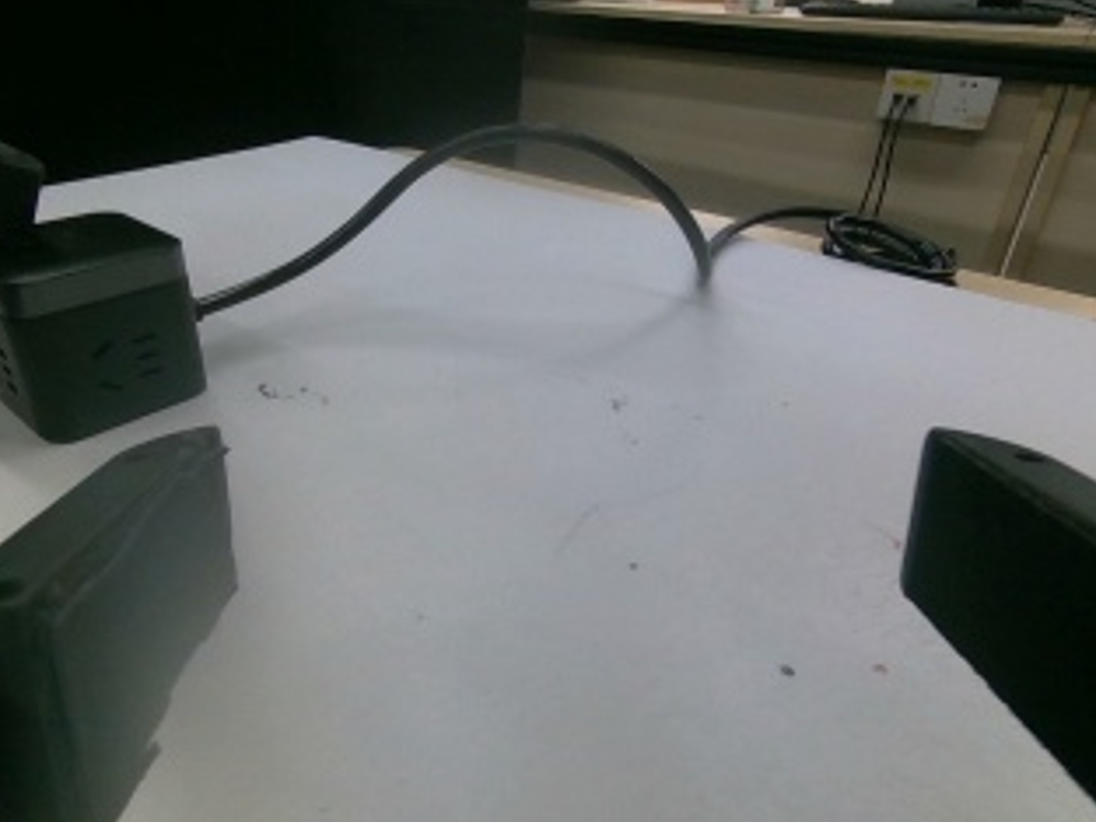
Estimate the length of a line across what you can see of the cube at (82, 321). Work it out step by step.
Real size ≈ 7.2 cm
Edge pixels: (57, 221), (109, 428)
Size in pixels = √((109 − 57)² + (428 − 221)²) = 213 px
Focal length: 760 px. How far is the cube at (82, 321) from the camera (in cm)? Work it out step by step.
Distance = focal length × real size / size in pixels = 760 × 7.2 / 213 = 25.7 cm
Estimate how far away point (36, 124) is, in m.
0.781
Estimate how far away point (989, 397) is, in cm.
28.6
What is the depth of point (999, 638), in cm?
8.2
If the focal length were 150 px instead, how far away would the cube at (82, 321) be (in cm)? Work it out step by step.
Distance = focal length × real size / size in pixels = 150 × 7.2 / 213 = 5.1 cm
